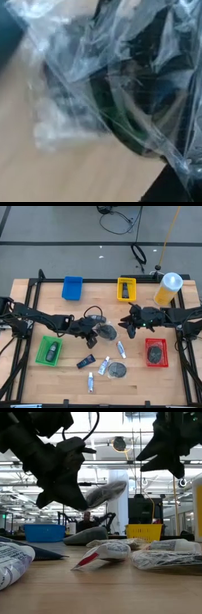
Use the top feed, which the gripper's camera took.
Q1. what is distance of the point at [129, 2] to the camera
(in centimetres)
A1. 7.4 cm.

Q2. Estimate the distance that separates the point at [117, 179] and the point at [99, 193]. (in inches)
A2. 0.5 in.

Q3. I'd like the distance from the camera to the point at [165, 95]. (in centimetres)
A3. 7.6 cm.

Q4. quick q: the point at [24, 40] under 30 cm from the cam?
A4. Yes.

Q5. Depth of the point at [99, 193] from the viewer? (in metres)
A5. 0.171 m.

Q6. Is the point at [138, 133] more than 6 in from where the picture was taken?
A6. No.

